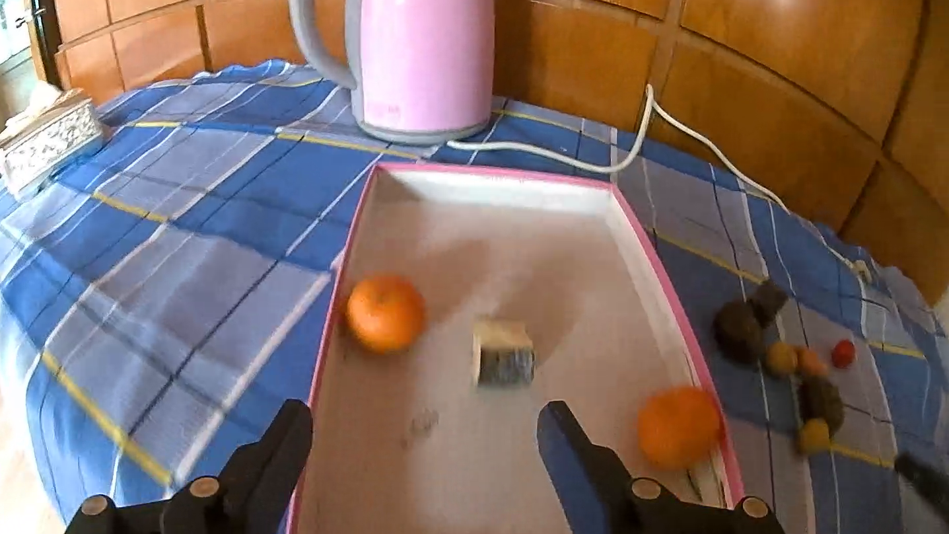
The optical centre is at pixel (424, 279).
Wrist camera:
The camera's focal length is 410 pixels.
(1) Could you estimate the x, y, z coordinates of the pink electric kettle relative to the camera? I'd like them in cm, and the axes are x forward, y left, z up.
Solution: 31.7, 0.5, 19.5
